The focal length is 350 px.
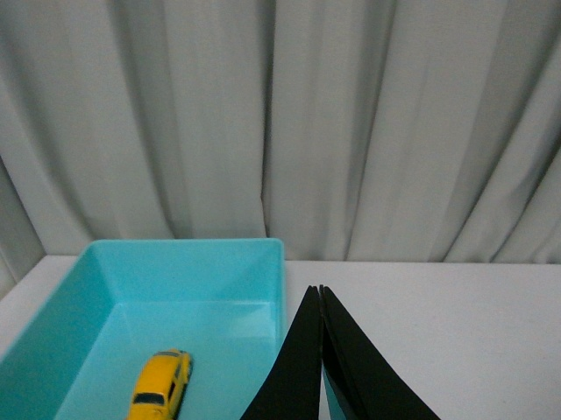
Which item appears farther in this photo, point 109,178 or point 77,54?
point 109,178

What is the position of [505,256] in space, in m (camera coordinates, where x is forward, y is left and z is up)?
(0.546, -0.355, -0.066)

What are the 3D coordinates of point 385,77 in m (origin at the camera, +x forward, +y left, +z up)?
(0.384, -0.116, 0.152)

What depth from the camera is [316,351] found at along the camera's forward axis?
7.2cm

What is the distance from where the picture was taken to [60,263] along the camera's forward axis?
0.56 m

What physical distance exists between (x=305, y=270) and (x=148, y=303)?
0.759ft

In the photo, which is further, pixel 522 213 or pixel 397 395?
pixel 522 213

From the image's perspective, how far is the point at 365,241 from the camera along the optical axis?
20.78 inches

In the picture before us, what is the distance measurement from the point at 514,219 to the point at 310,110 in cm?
34.8

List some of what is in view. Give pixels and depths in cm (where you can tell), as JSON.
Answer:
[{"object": "turquoise bin", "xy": [188, 255]}, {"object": "yellow beetle toy", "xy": [161, 387], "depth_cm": 32.9}]

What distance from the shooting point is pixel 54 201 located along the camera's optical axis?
19.32 inches

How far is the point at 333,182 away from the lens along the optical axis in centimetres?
46.3

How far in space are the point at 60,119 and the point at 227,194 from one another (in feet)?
0.74

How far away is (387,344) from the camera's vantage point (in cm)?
42.8

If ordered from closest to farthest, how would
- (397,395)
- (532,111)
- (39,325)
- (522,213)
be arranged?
(397,395) < (39,325) < (532,111) < (522,213)

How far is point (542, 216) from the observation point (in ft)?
1.60

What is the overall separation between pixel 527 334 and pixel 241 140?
0.43 metres

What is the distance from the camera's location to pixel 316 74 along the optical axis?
0.38 meters
